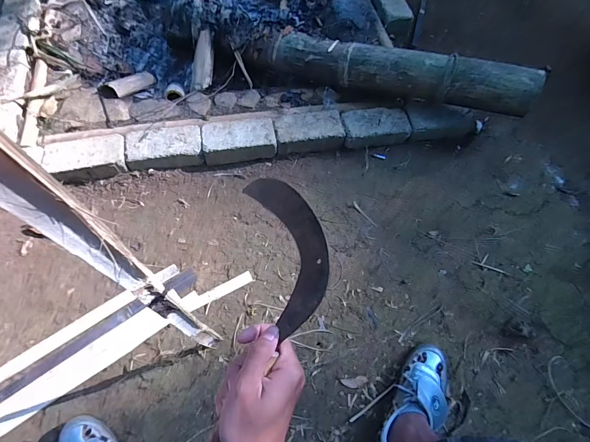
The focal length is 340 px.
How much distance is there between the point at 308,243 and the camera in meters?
0.319

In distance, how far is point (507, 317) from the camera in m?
0.835

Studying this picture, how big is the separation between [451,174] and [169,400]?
0.970 meters

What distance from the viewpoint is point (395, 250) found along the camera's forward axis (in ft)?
2.993

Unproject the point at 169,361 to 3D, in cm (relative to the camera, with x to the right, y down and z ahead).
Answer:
(-27.6, 30.7, 74.3)

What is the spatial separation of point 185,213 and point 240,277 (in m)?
0.248

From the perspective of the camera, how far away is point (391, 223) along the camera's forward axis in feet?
3.130

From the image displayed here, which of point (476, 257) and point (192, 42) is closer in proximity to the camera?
point (476, 257)

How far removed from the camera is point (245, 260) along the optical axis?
88.3 cm

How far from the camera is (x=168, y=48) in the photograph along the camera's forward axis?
1.263m

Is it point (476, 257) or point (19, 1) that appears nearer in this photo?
point (476, 257)

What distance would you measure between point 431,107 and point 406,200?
34.4cm

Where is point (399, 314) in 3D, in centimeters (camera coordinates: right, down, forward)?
(25.3, 22.7, 82.8)

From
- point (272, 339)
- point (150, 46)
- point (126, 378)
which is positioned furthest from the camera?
point (150, 46)

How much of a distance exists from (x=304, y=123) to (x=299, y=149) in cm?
7.8

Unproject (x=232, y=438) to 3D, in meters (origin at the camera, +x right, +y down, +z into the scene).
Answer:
(-0.051, 0.178, 0.278)

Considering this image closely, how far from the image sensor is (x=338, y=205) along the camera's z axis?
96.9 cm

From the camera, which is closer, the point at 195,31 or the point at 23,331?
the point at 23,331

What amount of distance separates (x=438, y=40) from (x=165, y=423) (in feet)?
5.006

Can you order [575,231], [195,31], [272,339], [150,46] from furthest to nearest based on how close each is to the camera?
[150,46]
[195,31]
[575,231]
[272,339]

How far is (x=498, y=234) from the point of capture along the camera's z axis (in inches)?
37.33

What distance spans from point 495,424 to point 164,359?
0.715m

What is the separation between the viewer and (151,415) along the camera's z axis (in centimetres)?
70.2
